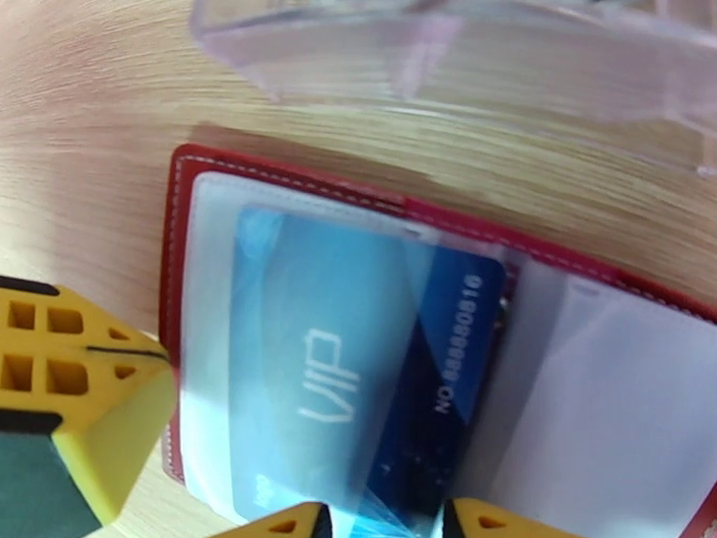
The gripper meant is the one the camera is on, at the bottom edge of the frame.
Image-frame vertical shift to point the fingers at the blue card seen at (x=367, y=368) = up
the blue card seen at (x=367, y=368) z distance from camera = 9 centimeters
